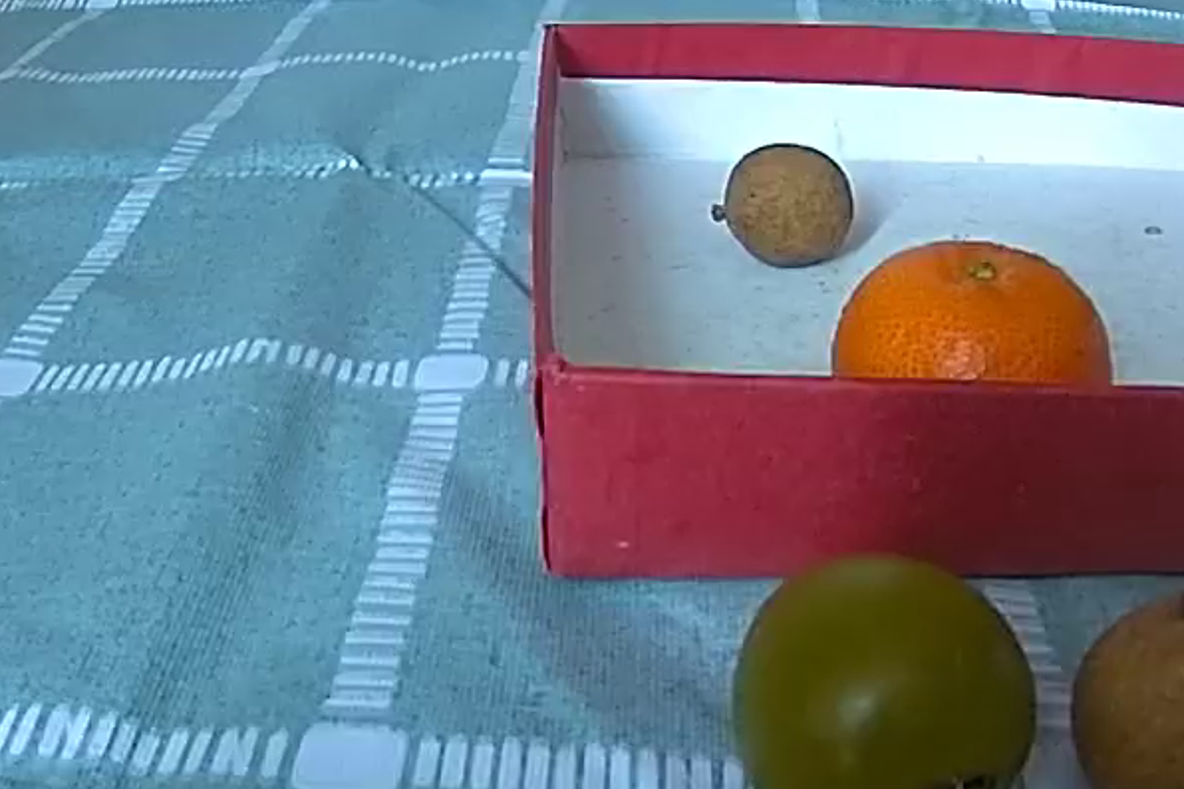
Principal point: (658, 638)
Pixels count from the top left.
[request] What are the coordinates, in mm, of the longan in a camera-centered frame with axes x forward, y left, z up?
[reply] (292, -37, 66)
